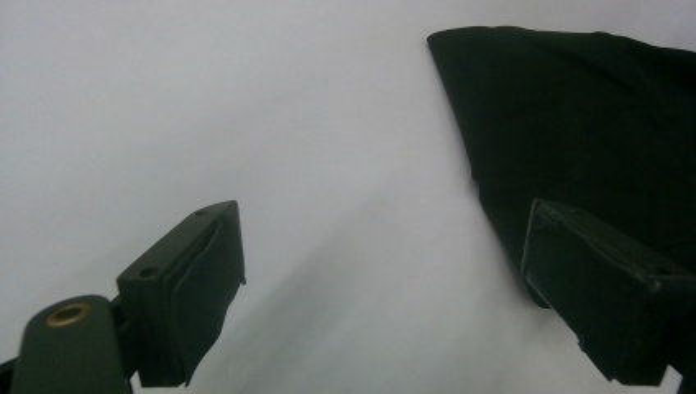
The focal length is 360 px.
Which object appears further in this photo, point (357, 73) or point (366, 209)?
point (357, 73)

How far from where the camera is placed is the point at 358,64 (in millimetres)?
220

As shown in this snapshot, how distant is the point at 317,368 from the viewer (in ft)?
0.426

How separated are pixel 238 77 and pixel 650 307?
0.650ft

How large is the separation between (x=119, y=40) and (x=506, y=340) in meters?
0.250

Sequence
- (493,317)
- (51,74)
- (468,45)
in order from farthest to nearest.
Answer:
1. (468,45)
2. (51,74)
3. (493,317)

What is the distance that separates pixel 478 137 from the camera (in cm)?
19.9

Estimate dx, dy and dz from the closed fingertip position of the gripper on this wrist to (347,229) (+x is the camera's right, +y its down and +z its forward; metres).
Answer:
(-0.010, 0.007, 0.048)

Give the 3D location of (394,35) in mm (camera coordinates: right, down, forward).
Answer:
(32, -110, 242)

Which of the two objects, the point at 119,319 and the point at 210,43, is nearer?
the point at 119,319

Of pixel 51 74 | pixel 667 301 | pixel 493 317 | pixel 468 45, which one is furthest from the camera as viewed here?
pixel 468 45

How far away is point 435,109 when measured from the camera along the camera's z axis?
211 mm

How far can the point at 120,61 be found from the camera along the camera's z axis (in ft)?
0.629

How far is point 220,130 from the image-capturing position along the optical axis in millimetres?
178

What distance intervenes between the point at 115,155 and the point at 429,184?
0.150m

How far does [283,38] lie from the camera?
0.728 ft

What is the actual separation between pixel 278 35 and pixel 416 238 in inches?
6.07

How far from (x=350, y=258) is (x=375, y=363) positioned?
0.043m

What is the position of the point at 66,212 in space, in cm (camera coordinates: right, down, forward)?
(-11.6, 0.6, 14.5)

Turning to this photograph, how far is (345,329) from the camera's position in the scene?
0.455ft

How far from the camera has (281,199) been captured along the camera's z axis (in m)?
0.164

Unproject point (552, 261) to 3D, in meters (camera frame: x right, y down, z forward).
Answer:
(0.049, 0.015, 0.084)

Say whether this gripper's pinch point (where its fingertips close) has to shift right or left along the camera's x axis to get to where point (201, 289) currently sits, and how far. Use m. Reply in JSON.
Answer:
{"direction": "left", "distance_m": 0.040}

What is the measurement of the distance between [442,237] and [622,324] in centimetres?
10.1

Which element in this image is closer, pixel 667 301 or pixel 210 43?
pixel 667 301

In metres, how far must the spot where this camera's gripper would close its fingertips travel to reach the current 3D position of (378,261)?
0.047

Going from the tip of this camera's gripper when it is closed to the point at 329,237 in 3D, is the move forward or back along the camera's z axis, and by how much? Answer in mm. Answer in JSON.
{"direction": "forward", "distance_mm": 44}
